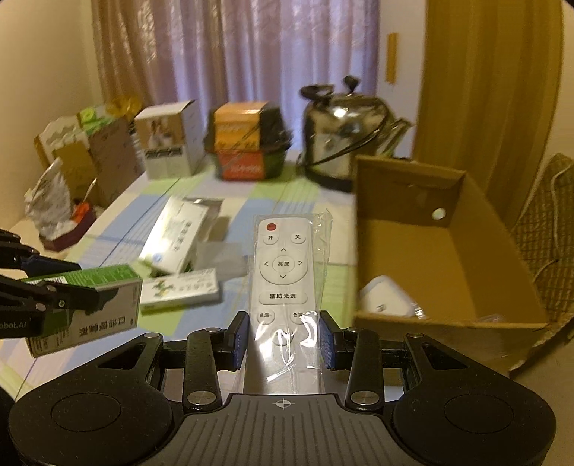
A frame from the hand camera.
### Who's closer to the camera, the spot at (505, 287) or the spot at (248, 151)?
spot at (505, 287)

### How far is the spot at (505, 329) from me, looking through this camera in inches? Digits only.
7.1

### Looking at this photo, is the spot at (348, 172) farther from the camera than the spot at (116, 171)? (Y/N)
N

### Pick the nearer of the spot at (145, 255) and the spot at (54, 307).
spot at (54, 307)

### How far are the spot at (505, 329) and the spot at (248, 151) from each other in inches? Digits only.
22.0

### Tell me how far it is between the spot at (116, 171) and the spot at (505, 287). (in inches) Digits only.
61.2

